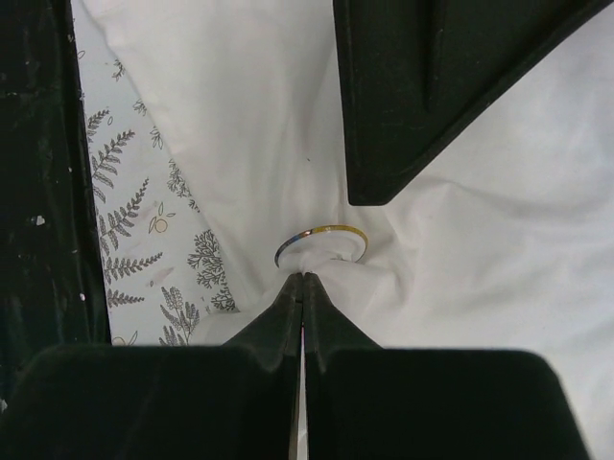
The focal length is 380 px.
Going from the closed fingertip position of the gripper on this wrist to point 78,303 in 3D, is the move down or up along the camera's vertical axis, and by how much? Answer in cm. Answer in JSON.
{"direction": "down", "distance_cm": 2.1}

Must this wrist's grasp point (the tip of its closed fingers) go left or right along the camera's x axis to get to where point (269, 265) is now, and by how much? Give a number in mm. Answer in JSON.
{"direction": "left", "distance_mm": 20}

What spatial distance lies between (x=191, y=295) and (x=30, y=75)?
163 mm

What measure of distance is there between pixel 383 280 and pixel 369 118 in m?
0.101

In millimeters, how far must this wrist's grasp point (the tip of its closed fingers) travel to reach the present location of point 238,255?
71

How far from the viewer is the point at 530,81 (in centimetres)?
19.7

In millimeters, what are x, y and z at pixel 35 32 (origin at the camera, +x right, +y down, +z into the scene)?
(-161, -120, 221)

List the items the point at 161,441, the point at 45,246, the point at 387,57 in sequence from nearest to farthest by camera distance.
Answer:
the point at 161,441, the point at 387,57, the point at 45,246

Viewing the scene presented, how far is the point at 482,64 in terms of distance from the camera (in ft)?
0.307

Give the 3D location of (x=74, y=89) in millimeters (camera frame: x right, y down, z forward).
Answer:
(-137, -85, 219)

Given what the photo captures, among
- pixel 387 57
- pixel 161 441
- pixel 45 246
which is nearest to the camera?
pixel 161 441

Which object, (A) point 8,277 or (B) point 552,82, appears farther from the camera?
(A) point 8,277

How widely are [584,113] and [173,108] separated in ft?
0.723

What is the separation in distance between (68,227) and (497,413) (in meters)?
0.246

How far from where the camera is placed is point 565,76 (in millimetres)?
196

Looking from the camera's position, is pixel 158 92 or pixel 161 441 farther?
pixel 158 92

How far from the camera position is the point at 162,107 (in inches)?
8.17

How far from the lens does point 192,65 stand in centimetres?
20.8

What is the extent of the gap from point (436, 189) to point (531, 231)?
5.5 centimetres

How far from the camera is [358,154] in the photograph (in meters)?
0.111

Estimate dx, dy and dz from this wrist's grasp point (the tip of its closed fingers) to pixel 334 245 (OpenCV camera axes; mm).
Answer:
(13, -14, 16)

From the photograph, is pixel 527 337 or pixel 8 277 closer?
pixel 527 337

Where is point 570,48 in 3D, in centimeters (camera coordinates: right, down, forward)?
(13.8, -9.8, 19.6)

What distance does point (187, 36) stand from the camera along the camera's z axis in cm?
20.7

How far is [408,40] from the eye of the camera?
9.4cm

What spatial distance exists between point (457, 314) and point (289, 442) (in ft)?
0.510

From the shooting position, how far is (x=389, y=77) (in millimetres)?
99
